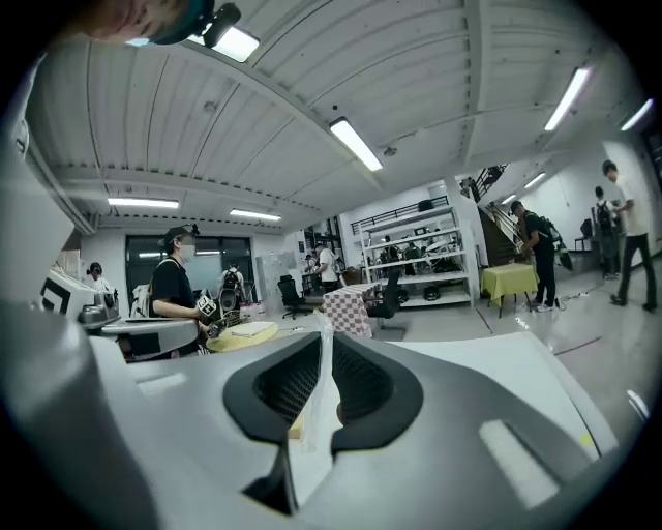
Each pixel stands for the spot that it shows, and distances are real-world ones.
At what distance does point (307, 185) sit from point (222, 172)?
165.7cm

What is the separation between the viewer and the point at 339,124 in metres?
1.30

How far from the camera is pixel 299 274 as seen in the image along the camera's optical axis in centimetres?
530.6

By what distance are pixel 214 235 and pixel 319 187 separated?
333.4cm

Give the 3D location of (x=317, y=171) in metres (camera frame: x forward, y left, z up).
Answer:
(2.660, 0.231, 1.591)

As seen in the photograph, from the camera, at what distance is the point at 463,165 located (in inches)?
95.95

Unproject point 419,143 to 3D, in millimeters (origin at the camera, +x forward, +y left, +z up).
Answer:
(2081, -1525, 1939)

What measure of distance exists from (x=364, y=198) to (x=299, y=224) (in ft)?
7.54

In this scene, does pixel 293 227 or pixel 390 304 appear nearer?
pixel 390 304

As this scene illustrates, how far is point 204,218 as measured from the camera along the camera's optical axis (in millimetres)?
3402

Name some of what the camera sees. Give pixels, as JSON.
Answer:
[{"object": "table", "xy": [497, 364]}]

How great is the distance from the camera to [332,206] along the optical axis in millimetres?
4392

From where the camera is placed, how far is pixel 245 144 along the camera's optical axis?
5.508 ft

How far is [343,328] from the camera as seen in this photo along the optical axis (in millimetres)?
2060

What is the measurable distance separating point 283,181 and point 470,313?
4.12 meters

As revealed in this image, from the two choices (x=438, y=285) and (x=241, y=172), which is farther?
(x=438, y=285)

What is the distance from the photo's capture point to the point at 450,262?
3.07 m
